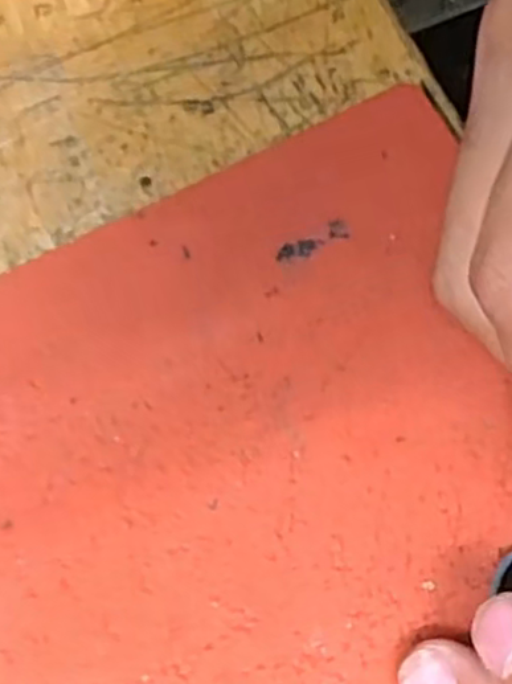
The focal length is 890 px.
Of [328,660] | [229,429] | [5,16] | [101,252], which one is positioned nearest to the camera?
[328,660]

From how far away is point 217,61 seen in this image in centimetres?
24.0

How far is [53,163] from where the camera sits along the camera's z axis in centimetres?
23.5

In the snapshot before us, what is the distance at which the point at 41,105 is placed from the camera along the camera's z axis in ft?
0.797

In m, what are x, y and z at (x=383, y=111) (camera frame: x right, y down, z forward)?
(0.032, -0.058, 0.221)

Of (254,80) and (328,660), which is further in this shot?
(254,80)

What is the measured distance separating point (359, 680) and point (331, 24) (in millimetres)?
166

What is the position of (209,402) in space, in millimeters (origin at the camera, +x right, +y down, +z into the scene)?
(-10, 13, 199)

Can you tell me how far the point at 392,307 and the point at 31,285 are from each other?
86 millimetres

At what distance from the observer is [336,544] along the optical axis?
0.184 metres

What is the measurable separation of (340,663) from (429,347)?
68 millimetres

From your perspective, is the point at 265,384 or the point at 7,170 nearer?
the point at 265,384

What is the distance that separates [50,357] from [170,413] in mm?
31

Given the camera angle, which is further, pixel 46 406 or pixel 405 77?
pixel 405 77

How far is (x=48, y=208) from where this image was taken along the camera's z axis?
0.231 meters

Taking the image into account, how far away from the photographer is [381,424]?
0.626 ft

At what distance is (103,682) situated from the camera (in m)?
0.181

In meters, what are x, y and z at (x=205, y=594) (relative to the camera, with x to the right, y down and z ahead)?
(-0.010, 0.051, 0.184)

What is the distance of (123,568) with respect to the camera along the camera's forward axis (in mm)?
188

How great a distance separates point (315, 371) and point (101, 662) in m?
0.073

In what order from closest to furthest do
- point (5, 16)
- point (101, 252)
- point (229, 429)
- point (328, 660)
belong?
1. point (328, 660)
2. point (229, 429)
3. point (101, 252)
4. point (5, 16)

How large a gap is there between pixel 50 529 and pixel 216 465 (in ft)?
0.120

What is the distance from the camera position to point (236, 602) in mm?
182
